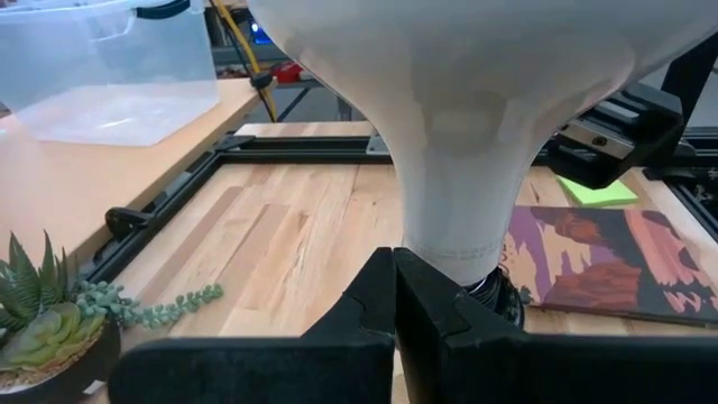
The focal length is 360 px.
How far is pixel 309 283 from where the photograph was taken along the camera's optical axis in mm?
424

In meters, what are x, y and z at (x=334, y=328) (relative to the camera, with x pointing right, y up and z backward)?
(-0.004, -0.021, -0.060)

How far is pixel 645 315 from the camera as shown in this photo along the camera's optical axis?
335mm

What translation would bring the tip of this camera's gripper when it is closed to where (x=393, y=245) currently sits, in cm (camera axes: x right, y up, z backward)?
(3.1, -3.5, -35.8)

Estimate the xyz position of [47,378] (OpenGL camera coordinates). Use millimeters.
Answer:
(-255, -142, -291)

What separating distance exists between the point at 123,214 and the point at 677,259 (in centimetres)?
68.4

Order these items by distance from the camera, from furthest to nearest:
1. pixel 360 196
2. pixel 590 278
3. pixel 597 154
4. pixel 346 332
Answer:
1. pixel 360 196
2. pixel 590 278
3. pixel 597 154
4. pixel 346 332

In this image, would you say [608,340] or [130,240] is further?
[130,240]

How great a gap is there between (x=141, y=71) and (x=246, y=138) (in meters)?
0.228

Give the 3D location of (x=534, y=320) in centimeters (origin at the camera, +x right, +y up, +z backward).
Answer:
(16.8, -11.4, -35.0)

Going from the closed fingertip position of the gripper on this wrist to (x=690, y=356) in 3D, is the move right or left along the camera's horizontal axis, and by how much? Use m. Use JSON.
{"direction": "right", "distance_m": 0.022}

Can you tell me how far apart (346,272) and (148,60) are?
57.7cm

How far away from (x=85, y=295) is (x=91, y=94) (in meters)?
0.509

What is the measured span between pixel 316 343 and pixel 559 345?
2.4 centimetres

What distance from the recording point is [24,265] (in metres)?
0.321

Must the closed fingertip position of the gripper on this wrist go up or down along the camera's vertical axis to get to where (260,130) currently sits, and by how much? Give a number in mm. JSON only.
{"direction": "up", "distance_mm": 175}

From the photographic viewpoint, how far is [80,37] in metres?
0.599

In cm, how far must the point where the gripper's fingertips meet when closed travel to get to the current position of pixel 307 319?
29.8

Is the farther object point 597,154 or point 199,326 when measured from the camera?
point 199,326

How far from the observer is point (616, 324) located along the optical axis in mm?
337

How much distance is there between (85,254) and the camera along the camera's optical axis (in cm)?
47.7

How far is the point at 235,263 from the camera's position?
46.0 cm

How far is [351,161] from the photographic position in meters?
0.635

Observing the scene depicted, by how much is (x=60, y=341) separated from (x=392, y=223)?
368 mm

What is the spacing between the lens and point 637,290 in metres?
0.357

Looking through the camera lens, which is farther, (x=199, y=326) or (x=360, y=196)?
(x=360, y=196)

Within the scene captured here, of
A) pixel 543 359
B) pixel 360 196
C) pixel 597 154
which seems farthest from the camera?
pixel 360 196
